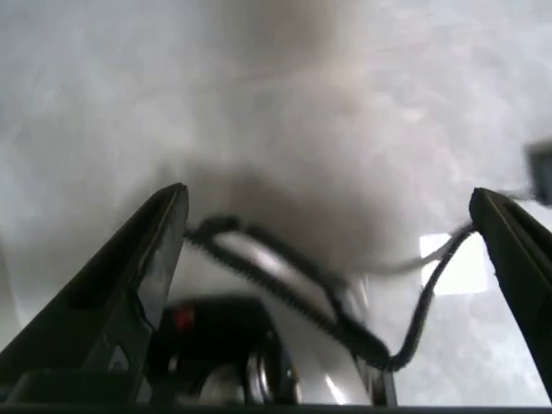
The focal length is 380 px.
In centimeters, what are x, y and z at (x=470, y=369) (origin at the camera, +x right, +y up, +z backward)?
(37.1, -31.1, -68.9)

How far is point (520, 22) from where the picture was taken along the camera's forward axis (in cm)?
59.4

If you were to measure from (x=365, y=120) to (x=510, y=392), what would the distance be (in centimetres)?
58.1

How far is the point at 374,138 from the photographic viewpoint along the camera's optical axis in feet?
2.22

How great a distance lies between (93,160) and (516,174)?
33.13 inches

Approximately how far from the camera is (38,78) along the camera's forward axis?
0.86 m

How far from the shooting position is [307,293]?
1.743 feet

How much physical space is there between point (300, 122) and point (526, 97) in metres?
0.39

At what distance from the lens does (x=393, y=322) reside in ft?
2.35

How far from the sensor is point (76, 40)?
821 millimetres

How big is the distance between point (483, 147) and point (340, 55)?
30.1cm

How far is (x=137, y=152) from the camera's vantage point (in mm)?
817

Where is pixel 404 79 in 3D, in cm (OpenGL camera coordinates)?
(22.8, 22.6, -65.1)

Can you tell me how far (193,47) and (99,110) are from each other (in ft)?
0.83

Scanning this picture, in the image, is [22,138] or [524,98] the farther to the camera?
[22,138]

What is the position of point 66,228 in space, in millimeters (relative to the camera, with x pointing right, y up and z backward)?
(-474, -48, -890)

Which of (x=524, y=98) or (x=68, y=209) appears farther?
(x=68, y=209)

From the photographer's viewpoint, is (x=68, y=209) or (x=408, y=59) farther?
(x=68, y=209)

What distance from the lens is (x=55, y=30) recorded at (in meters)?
0.83

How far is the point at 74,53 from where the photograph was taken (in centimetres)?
82.8

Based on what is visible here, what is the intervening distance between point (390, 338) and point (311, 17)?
24.67 inches
